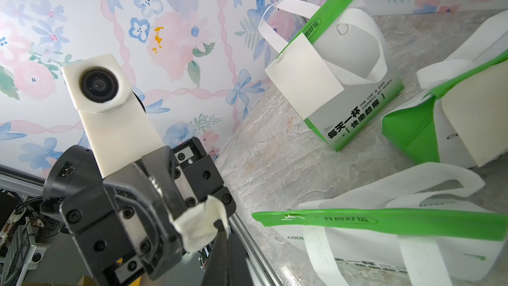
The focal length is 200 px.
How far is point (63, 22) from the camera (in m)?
0.50
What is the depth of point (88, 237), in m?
0.12
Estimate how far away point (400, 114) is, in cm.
33.1
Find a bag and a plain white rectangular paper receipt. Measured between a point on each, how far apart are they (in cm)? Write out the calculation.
Bag: at (331, 72), depth ≈ 37.2 cm
Plain white rectangular paper receipt: at (301, 76), depth ≈ 38.3 cm
Offset across the image ≈ 5.2 cm
Depth offset = 38.3 - 37.2 = 1.1 cm
Straight-line distance = √(offset across the image² + depth offset²) = √(5.2² + 1.1²) = 5.3 cm
